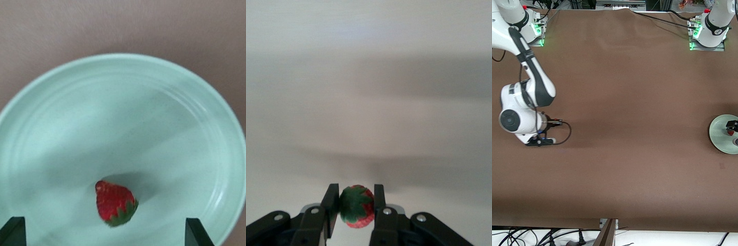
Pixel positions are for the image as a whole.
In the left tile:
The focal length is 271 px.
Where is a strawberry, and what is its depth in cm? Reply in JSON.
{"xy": [116, 204], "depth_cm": 20.0}
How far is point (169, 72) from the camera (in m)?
0.181
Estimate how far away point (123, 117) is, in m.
0.206
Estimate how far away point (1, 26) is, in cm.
18.4
